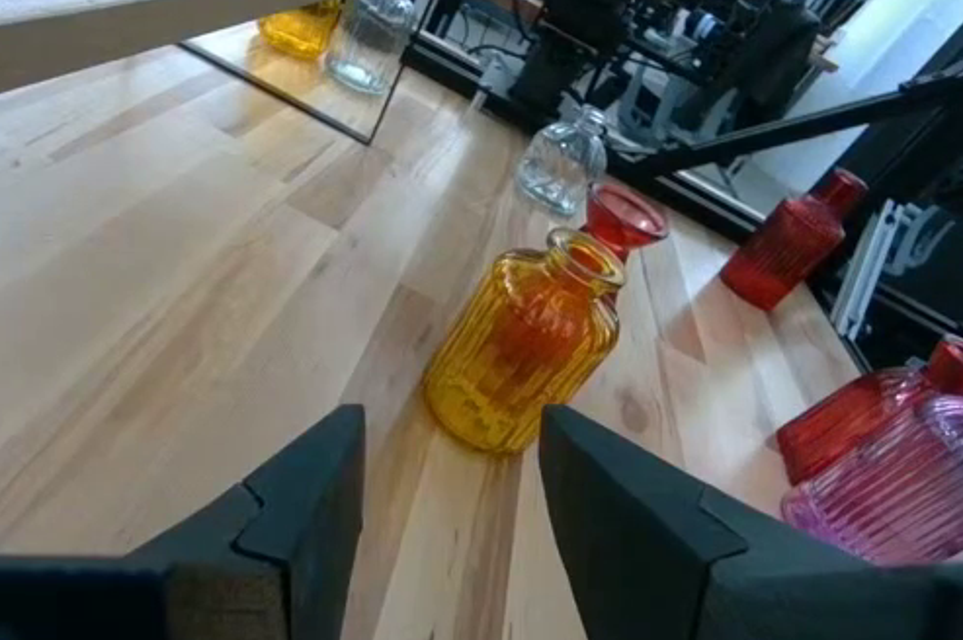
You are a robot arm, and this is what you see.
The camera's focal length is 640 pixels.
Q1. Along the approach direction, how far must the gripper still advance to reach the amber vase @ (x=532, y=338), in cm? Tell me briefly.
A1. 13.6 centimetres in the pointing direction.

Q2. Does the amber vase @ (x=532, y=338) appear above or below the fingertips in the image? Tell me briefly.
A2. In the image, the amber vase @ (x=532, y=338) is above the fingertips.

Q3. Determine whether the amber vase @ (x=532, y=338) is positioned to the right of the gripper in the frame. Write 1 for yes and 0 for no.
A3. 1

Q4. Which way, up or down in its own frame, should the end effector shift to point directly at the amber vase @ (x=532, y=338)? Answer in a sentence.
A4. It's down in the gripper's frame.

